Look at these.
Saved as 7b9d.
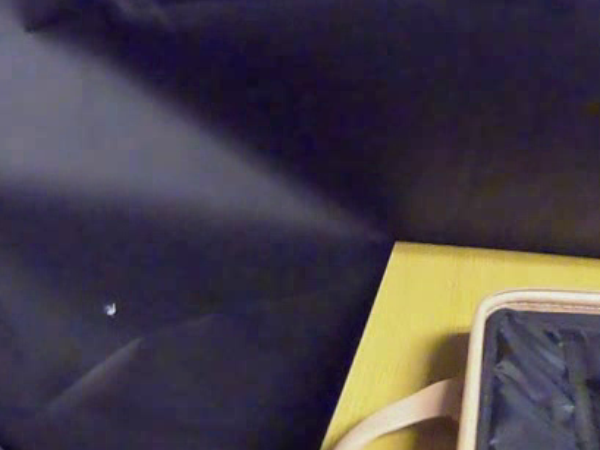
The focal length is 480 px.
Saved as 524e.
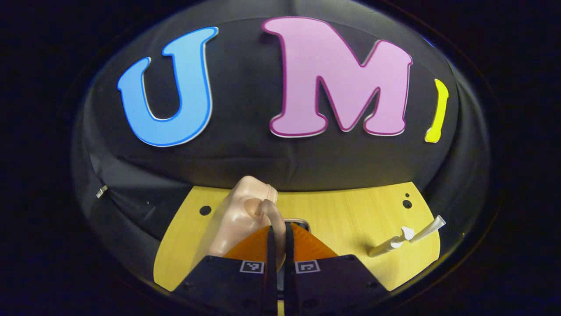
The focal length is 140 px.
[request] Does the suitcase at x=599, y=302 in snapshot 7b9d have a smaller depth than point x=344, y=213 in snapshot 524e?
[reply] Yes.
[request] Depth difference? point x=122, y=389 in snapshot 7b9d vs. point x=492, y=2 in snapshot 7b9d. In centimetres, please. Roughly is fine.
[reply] Roughly 16 centimetres.
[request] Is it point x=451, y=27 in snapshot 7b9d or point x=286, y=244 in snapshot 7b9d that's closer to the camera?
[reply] Point x=451, y=27 in snapshot 7b9d.
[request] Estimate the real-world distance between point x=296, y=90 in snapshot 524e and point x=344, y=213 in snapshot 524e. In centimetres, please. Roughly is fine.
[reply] Roughly 45 centimetres.
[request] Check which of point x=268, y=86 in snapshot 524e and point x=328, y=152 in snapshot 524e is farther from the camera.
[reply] Point x=328, y=152 in snapshot 524e.
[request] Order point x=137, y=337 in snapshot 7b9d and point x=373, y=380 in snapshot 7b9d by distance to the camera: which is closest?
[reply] Point x=373, y=380 in snapshot 7b9d.
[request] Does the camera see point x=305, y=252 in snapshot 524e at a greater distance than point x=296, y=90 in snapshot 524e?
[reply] No.
